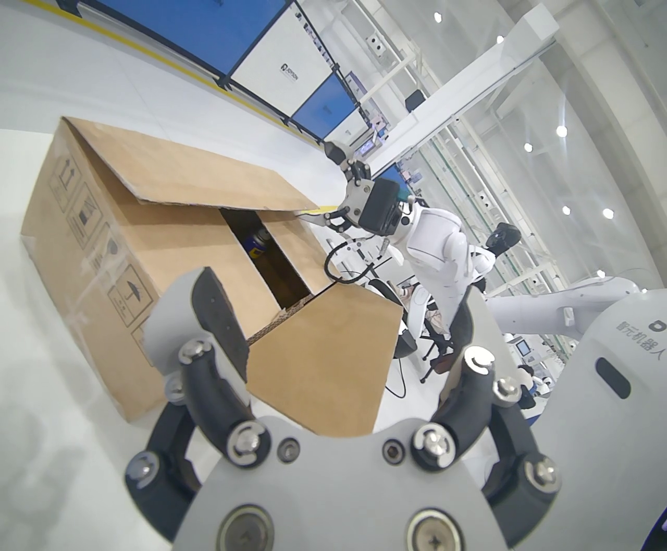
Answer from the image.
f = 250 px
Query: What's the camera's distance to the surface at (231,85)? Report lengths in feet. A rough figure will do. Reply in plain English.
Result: Close to 9 ft.
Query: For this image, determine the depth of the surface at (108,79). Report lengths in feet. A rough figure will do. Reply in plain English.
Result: It's roughly 4 ft from the lens.
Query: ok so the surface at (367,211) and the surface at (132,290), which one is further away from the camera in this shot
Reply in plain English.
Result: That would be the surface at (367,211).
